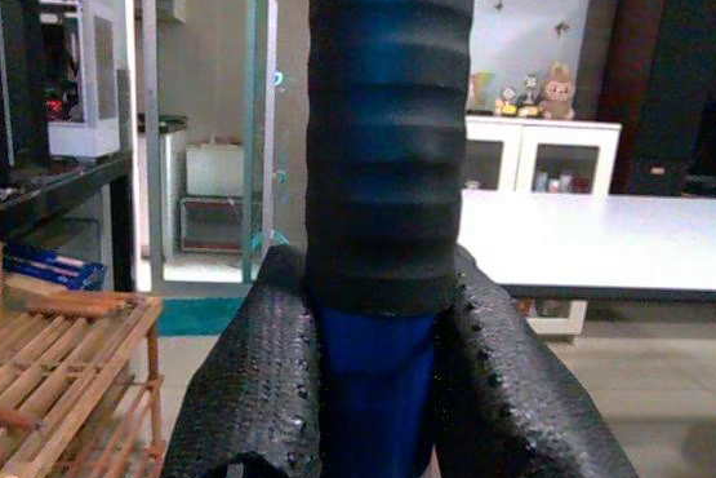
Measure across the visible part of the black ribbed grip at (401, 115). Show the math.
Actual span ≈ 2.0 cm
Endpoints: (310, 113), (464, 117)
Apparent span = √((464 − 310)² + (117 − 113)²) = 154 px
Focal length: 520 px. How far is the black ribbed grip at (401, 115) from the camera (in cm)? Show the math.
Depth = focal length × actual span ÷ apparent span = 520 × 2.0 ÷ 154 = 6.8 cm
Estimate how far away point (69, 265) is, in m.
1.306
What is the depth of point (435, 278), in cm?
6.9
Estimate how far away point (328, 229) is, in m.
0.069
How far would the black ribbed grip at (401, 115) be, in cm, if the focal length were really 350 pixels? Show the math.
Depth = focal length × actual span ÷ apparent span = 350 × 2.0 ÷ 154 = 4.5 cm
